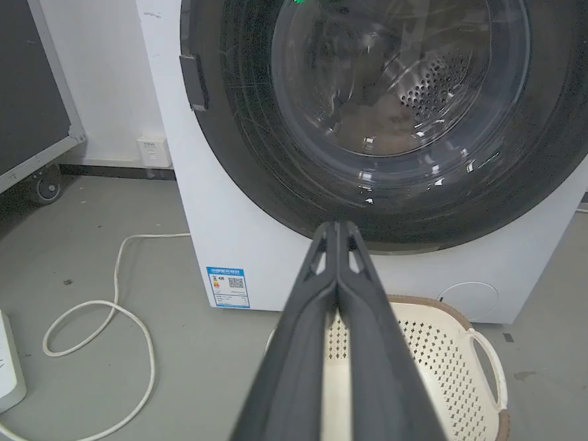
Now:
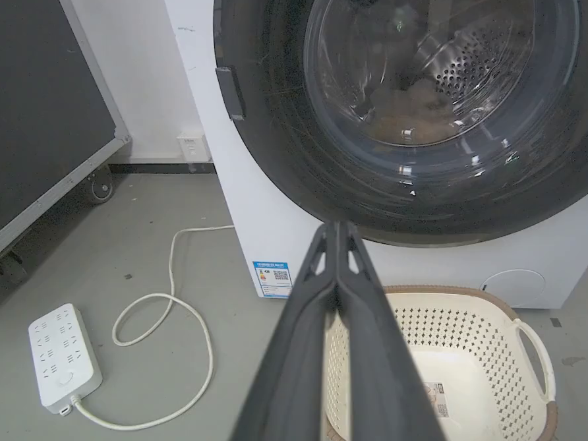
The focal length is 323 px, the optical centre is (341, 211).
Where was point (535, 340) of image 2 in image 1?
[488, 349]
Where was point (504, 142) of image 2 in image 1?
[463, 151]
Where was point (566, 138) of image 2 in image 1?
[517, 151]
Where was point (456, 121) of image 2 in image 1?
[418, 133]
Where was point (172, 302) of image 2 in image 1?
[114, 311]
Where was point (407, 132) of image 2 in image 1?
[369, 140]
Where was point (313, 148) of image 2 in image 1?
[276, 148]
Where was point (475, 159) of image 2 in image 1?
[435, 168]
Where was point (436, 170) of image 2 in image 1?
[396, 177]
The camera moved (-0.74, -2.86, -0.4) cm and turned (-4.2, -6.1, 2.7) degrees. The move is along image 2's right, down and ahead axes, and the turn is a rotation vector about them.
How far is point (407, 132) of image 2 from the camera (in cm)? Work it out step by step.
Same point in image 1: (369, 140)
Lens distortion: small
Corrected for the turn = (369, 140) rotated by (4.2, 6.1, -2.7) degrees = (401, 111)
Shift in y = 111 - 132 = -21 px
Pixels from centre = 111 - 211 = -100 px
Depth = (focal length × move down - pixels from centre × move ahead) / shift = (323 × (-2.86) - (-100) × (-0.4)) / (-21) = (-923.78 - 40) / (-21) = -963.78 / (-21) = 45.9 cm
